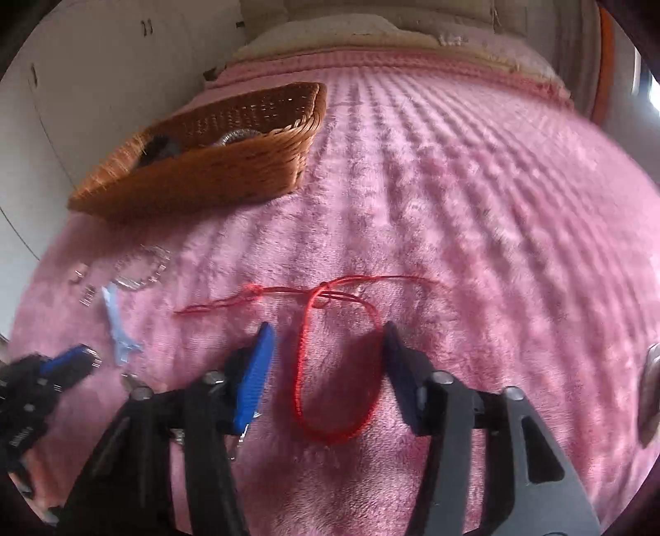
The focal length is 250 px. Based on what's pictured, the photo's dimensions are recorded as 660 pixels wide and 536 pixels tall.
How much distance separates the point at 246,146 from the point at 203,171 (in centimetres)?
4.0

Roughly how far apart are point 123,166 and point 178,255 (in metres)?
0.21

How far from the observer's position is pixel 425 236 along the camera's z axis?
0.507 feet

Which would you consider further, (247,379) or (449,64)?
(449,64)

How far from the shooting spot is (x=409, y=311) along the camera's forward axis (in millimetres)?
125

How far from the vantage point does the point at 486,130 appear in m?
0.26

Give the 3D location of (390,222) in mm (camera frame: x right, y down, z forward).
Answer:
(41, -31, 165)

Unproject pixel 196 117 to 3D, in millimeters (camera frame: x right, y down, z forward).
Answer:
(-172, -196, 255)

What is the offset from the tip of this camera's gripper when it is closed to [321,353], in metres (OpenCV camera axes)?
(-0.005, 0.004, -0.013)

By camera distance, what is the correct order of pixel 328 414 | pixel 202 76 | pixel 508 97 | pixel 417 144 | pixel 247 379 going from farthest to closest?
pixel 202 76
pixel 508 97
pixel 417 144
pixel 328 414
pixel 247 379

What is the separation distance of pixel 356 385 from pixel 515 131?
0.42 meters

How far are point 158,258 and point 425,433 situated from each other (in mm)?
205

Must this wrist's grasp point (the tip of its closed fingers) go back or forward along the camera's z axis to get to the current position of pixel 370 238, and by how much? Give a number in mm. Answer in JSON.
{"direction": "forward", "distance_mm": 28}

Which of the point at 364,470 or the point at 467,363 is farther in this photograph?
the point at 467,363

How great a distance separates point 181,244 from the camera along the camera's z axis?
17.5 centimetres

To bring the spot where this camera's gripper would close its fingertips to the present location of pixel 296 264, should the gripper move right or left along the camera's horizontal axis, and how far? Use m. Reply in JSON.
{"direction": "left", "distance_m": 0.021}

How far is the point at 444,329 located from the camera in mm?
116

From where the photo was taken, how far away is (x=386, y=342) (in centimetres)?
10.8

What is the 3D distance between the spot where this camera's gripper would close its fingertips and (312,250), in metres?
0.06

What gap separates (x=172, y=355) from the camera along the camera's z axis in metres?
0.12

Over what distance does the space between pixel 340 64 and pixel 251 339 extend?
0.91m

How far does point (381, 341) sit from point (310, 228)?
0.09 metres

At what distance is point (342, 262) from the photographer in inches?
5.84

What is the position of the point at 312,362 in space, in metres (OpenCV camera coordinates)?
(-0.008, 0.045, 0.114)

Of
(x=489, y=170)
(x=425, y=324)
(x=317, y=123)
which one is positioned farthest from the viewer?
(x=489, y=170)

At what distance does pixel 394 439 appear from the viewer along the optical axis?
3.47 inches

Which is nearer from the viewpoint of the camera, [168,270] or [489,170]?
[168,270]
